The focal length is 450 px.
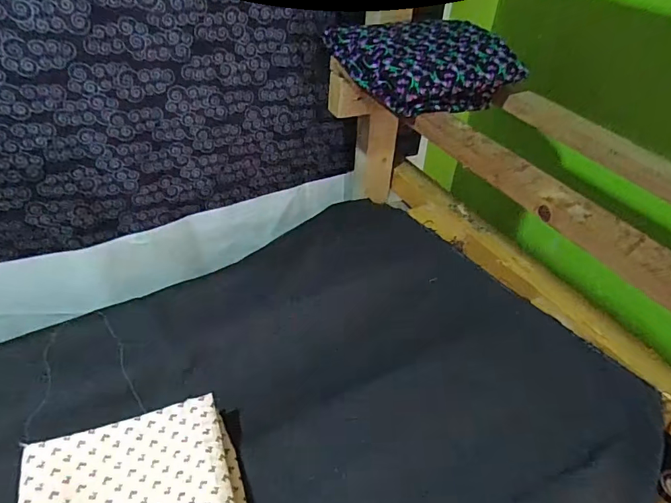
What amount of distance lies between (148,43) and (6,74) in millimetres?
159

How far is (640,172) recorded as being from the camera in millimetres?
469

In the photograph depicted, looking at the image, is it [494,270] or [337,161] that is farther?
[337,161]

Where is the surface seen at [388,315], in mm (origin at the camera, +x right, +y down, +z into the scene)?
(65, 78, 552)

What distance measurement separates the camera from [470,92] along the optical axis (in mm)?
539

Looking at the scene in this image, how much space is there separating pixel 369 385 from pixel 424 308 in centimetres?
11.8

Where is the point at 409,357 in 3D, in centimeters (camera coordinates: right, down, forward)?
(8.5, 12.2, 51.5)

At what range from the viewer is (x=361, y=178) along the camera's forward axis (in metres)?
0.80

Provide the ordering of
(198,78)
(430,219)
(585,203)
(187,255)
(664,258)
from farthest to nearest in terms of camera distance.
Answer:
(187,255) > (430,219) > (198,78) > (585,203) > (664,258)

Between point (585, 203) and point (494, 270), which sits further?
point (494, 270)

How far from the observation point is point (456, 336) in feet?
1.71

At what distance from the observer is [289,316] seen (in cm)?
55.9

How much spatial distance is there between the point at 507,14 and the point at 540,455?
27.55 inches

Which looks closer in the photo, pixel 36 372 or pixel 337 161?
pixel 36 372

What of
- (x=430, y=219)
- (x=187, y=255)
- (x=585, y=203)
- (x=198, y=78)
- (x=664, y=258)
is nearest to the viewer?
(x=664, y=258)

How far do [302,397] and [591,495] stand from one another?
0.30m

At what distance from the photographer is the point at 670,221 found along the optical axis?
0.65 m

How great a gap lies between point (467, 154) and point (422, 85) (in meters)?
0.10

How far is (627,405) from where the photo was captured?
0.46 m

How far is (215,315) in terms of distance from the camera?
550 mm

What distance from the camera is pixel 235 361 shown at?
523mm

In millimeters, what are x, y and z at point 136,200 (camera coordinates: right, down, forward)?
(-297, -76, 678)
